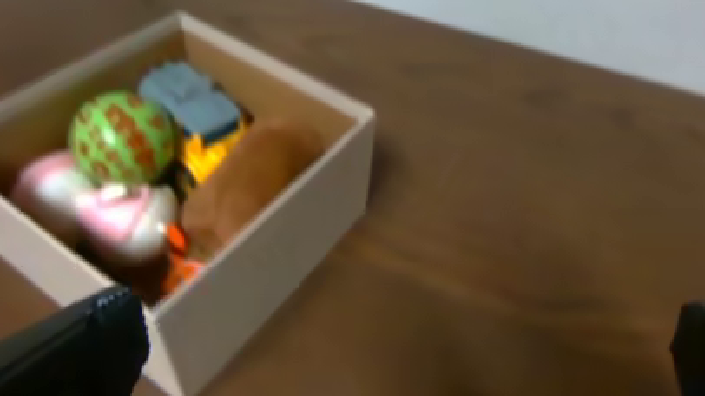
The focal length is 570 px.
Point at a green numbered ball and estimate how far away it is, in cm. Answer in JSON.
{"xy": [122, 127], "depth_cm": 35.8}
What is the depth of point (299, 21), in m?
0.631
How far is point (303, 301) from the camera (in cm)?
38.0
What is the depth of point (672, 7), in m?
0.572
